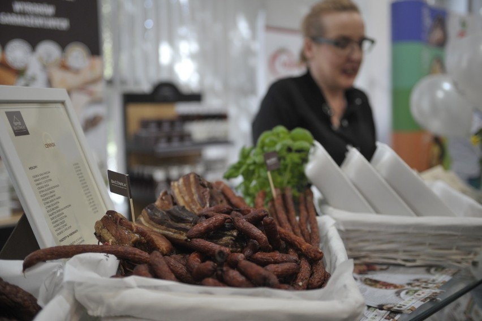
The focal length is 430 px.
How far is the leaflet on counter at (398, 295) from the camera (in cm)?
138.5
